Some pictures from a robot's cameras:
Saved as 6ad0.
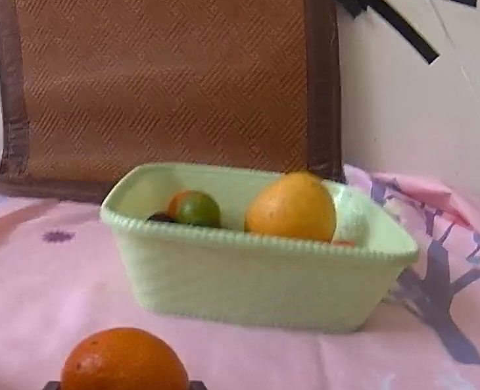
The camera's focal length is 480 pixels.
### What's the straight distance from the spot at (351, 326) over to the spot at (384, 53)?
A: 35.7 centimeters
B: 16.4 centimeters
A

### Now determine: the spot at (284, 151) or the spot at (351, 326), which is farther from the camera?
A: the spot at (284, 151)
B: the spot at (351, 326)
A

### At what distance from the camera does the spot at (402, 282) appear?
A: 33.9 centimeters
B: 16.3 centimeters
A

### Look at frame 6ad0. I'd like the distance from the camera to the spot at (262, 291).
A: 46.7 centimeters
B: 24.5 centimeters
B

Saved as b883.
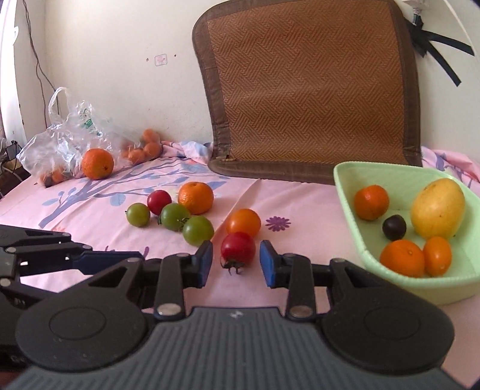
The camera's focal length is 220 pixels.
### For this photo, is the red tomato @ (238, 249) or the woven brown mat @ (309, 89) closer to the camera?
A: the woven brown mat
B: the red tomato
B

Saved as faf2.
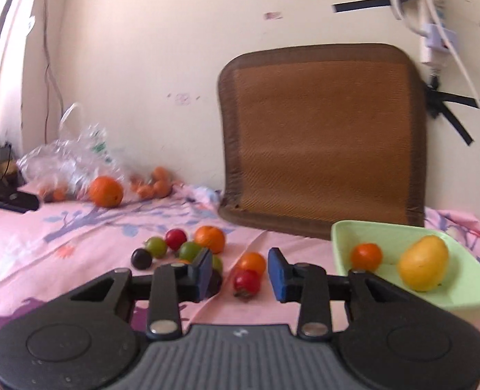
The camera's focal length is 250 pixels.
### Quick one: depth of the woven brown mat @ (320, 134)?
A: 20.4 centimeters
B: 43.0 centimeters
B

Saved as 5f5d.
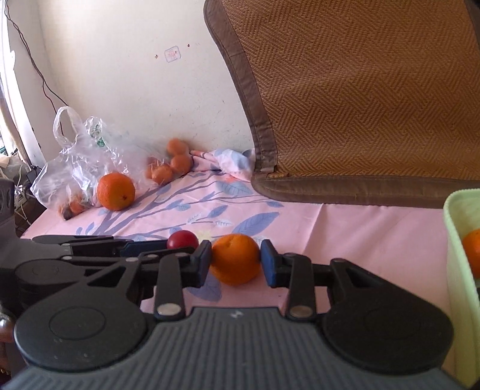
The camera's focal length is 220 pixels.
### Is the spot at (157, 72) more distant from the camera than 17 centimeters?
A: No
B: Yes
B

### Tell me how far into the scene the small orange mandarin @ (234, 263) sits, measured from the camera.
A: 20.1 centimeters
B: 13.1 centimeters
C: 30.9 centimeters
B

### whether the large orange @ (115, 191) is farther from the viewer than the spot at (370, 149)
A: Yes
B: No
A

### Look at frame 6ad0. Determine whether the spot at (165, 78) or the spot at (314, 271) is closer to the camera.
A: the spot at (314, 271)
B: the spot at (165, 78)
A

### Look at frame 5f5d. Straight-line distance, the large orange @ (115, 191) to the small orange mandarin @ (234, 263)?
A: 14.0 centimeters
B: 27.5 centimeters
B

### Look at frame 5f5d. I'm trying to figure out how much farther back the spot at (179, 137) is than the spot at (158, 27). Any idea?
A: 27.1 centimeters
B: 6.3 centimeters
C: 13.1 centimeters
C

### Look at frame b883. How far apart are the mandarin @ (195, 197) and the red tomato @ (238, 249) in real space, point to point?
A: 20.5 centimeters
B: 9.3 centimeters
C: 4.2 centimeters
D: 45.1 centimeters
B

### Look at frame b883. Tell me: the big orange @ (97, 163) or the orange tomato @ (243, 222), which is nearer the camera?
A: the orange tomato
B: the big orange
A

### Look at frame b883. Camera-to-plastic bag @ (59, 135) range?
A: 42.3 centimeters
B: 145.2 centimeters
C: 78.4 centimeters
A

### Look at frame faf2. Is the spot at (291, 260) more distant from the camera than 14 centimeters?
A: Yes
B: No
A

